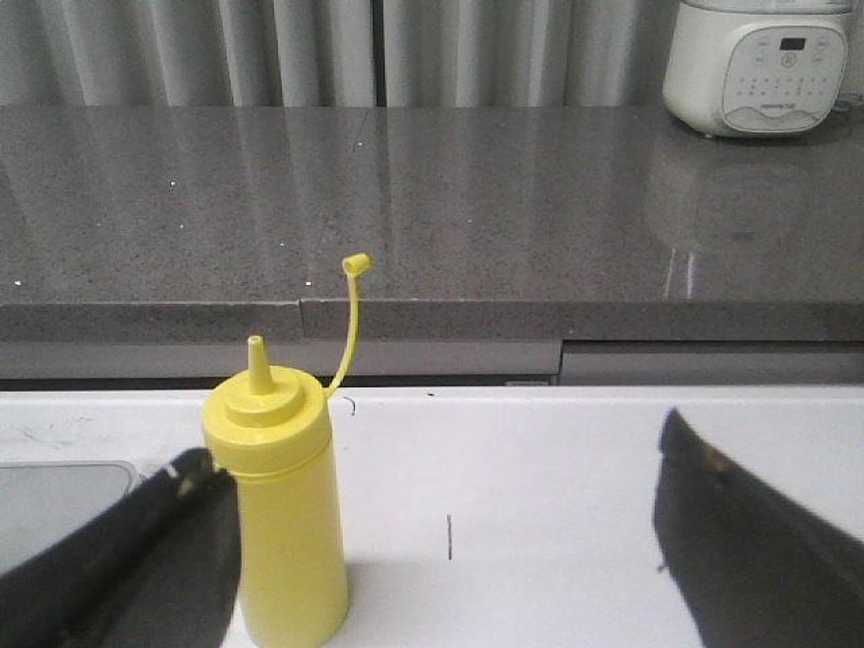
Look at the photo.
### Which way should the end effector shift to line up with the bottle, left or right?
left

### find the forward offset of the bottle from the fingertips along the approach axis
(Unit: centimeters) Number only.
17.3

